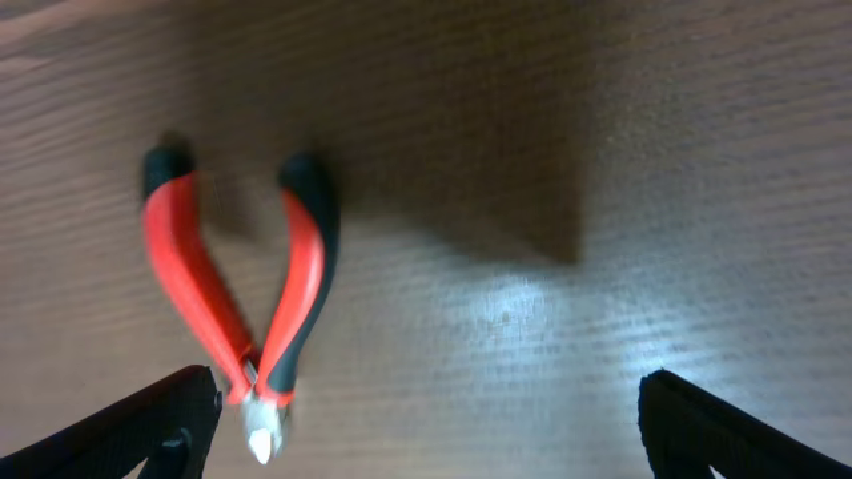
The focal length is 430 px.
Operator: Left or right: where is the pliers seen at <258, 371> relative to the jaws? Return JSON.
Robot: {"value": "left"}
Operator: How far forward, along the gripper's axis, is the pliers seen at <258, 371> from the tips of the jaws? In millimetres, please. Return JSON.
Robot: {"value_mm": 37}
